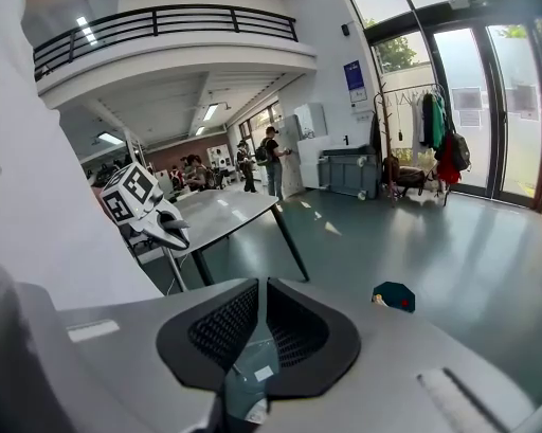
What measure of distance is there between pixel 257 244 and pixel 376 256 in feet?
4.041

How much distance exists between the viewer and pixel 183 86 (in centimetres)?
213.6

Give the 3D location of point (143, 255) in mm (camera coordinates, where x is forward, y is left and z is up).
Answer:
(2265, 2154, -709)

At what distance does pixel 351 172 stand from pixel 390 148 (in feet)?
2.186

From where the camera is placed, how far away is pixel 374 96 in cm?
179.6

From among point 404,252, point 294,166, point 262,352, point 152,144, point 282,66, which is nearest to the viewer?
point 262,352

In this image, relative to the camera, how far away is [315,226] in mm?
1933

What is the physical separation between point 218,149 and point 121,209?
4625mm

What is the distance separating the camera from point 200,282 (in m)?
1.478

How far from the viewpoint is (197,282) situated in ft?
4.879

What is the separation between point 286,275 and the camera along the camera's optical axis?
1326mm

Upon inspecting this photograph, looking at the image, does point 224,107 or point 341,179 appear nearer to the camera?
point 341,179

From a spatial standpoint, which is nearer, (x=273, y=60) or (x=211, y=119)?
(x=273, y=60)

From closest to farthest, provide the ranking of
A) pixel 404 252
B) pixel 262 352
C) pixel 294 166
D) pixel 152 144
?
pixel 262 352, pixel 404 252, pixel 294 166, pixel 152 144

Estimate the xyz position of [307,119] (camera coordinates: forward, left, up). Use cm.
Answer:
(272.3, -71.9, 185.6)

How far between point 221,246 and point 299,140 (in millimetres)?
2516

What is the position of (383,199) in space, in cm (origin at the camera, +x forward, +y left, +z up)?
(207.8, -164.9, 22.2)

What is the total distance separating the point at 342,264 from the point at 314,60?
3421 millimetres

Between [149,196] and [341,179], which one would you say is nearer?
[149,196]

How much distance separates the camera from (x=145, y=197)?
0.227 metres

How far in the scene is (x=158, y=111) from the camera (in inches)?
106.07

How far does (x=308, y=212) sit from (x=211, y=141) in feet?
12.588

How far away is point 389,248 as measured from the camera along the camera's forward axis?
1.263m
